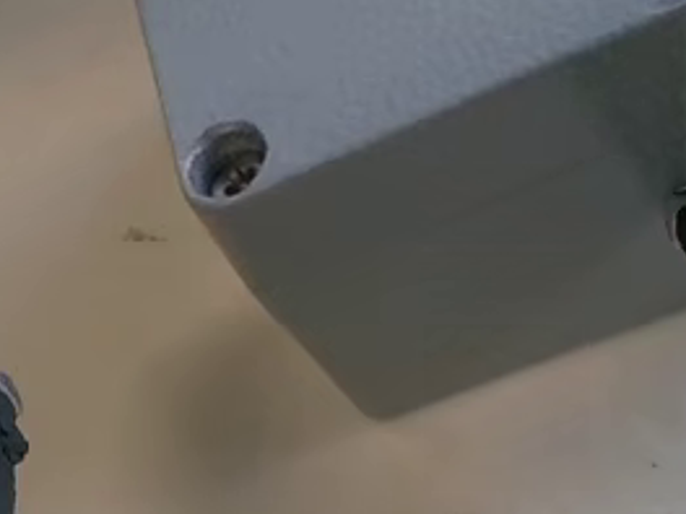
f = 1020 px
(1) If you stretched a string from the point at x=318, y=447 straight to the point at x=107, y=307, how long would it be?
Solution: About 1.5 inches
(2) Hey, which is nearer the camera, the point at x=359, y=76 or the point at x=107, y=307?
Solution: The point at x=359, y=76
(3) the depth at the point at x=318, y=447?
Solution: About 5.0 inches
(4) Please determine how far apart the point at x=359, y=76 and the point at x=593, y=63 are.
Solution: About 0.8 inches
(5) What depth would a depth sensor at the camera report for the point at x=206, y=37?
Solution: About 3.7 inches
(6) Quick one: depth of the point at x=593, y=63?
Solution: About 3.4 inches
